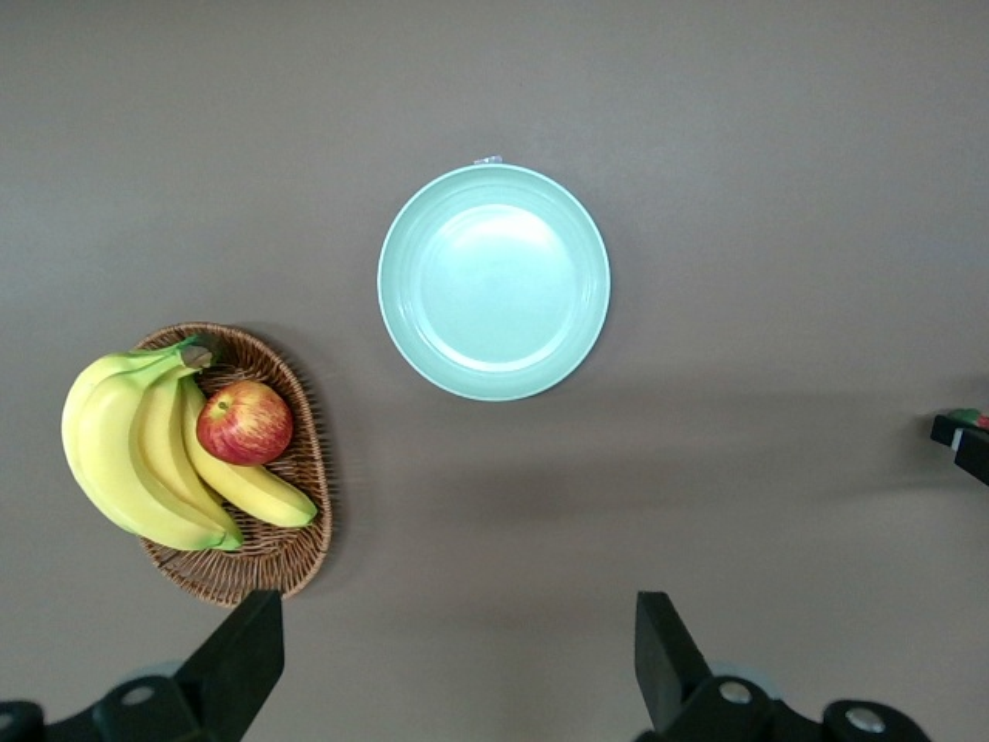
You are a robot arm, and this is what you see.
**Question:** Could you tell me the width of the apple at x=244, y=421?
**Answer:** 8 centimeters

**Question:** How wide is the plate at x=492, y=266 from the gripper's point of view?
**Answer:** 20 centimeters

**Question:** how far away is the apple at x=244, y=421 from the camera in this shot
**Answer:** 50 centimeters

